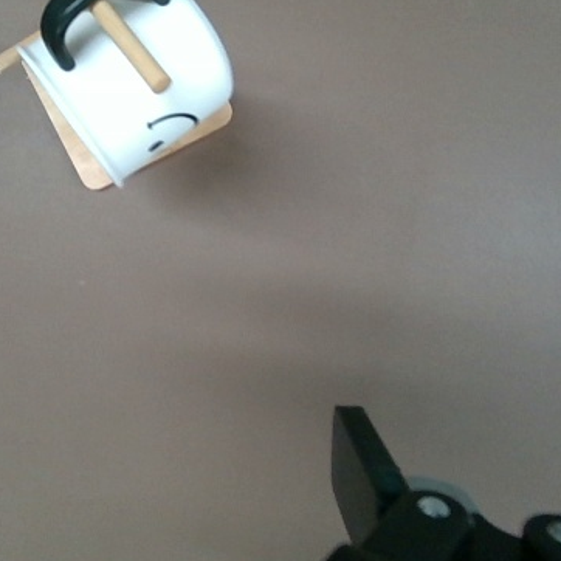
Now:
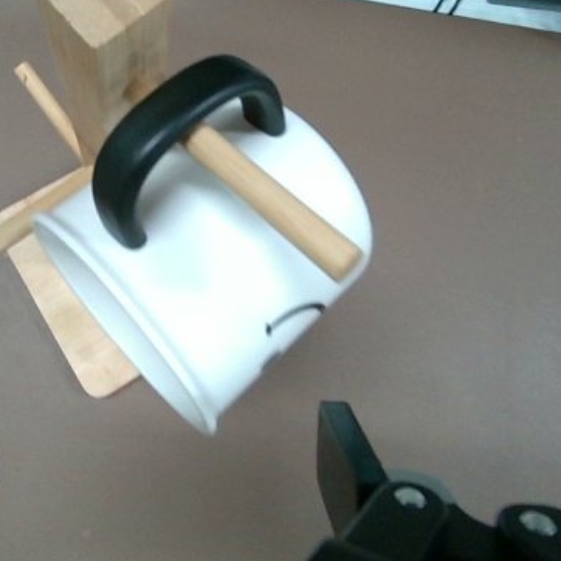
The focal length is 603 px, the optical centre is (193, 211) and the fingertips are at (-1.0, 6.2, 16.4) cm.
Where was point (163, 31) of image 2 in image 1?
out of view
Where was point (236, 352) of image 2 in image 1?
[130, 139]
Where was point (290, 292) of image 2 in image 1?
[164, 104]
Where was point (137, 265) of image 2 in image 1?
[69, 81]
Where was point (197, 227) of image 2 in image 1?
[106, 59]
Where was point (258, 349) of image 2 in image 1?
[145, 138]
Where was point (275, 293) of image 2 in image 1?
[153, 104]
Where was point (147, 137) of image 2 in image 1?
[67, 5]
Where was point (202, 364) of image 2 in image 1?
[108, 146]
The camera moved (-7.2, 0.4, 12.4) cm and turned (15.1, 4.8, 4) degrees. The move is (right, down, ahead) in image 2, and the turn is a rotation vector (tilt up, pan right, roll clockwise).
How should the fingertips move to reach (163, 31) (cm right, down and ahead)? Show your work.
Match in image 1: out of view, so can't triangulate
Depth ≈ 15.7 cm
Right of the camera = (x - centre x) × depth / focal length = (163 - 193) × 15.7 / 603 = -0.8 cm
Down from the camera = (y - centre y) × depth / focal length = (31 - 211) × 15.7 / 603 = -4.7 cm
From the fingertips = (right, down, depth) - fingertips = (-0.8, -4.7, 15.7) - (-1.0, 6.2, 16.4) = (0.2, -10.9, -0.7) cm
Between the fingers? no
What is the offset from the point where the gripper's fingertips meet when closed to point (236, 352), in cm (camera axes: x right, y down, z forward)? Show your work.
Match in image 1: (130, 139)
Lens distortion: small
With the camera's turn undone = (130, 139) rotated by (-15.1, -4.8, -4) degrees = (78, 305)
Disparity in x = 78 - 236 = -158 px
Pixels from centre = 78 - 193 = -115 px
Depth = (focal length × move right - pixels from centre × move ahead) / disparity = (603 × (-7.2) - (-115) × 12.4) / (-158) = (-4341.6 - (-1426)) / (-158) = -2915.6 / (-158) = 18.5 cm
Right of the camera = (x - centre x) × depth / focal length = (236 - 193) × 18.5 / 603 = 1.3 cm
Down from the camera = (y - centre y) × depth / focal length = (352 - 211) × 18.5 / 603 = 4.3 cm
From the fingertips = (right, down, depth) - fingertips = (1.3, 4.3, 18.5) - (-1.0, 6.2, 16.4) = (2.3, -1.9, 2.1) cm
Between the fingers? no
